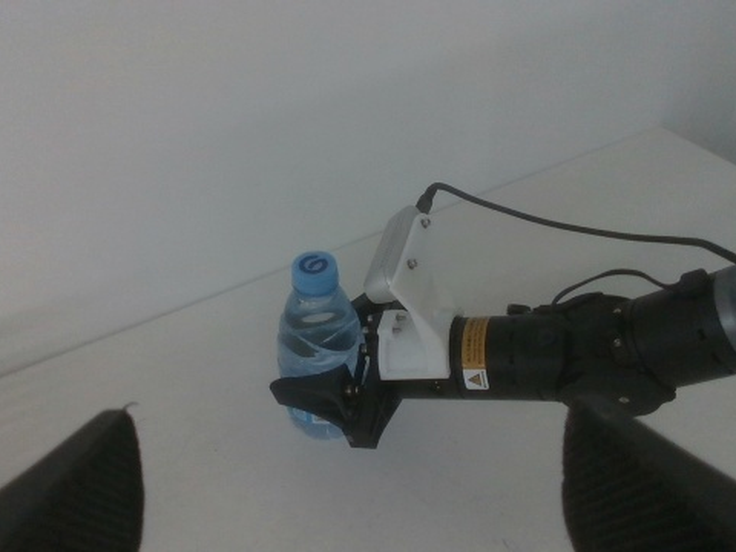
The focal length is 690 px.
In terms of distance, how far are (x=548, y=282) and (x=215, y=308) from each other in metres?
0.334

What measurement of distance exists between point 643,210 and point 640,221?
0.021m

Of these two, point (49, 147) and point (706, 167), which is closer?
point (49, 147)

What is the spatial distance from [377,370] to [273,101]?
27.5 centimetres

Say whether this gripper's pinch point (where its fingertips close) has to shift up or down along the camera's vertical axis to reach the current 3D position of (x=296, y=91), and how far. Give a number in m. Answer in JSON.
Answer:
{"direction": "up", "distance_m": 0.196}

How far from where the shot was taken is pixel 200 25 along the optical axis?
548 millimetres

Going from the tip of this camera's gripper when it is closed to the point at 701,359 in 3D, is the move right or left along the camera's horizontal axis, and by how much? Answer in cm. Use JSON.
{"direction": "right", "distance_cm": 17.7}

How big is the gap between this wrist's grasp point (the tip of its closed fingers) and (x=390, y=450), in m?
0.450

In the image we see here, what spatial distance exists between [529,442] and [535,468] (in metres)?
0.024

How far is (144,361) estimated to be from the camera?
0.650 m

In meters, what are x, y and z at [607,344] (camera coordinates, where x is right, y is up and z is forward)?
(0.139, -0.040, 0.412)

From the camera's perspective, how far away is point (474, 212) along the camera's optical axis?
790 millimetres

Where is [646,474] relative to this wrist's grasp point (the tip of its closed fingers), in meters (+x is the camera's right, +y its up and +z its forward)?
(0.038, 0.003, -0.027)

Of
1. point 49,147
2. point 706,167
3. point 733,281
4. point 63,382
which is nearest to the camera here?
point 733,281

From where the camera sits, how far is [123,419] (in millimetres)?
110

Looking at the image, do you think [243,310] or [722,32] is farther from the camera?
[722,32]

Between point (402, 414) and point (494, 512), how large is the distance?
4.36 inches

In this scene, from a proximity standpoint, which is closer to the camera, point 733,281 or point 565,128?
point 733,281

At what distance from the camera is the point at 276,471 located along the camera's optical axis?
21.48 inches

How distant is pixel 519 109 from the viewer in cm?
77.4

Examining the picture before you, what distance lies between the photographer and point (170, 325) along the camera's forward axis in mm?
684

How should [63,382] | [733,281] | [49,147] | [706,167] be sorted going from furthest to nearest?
[706,167] > [63,382] > [49,147] > [733,281]

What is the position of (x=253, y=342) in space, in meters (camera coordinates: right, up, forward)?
(-0.109, -0.064, 0.659)

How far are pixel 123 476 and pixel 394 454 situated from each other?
0.463 m

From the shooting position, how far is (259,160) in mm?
649

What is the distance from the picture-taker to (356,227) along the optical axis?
0.760m

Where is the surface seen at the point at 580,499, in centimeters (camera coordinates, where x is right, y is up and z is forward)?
(3.4, -3.6, 11.3)
